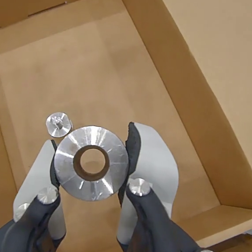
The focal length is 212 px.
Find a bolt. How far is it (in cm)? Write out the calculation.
Pixel: (60, 123)
Edges: (48, 131), (68, 118)
Apparent span = √((68 - 48)² + (131 - 118)²) = 24 px
True span ≈ 2.3 cm
Distance from the camera = focal length · true span / apparent span = 212 · 2.3 / 24 = 20.3 cm
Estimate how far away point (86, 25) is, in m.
0.275
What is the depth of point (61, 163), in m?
0.110
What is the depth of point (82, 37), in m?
0.271
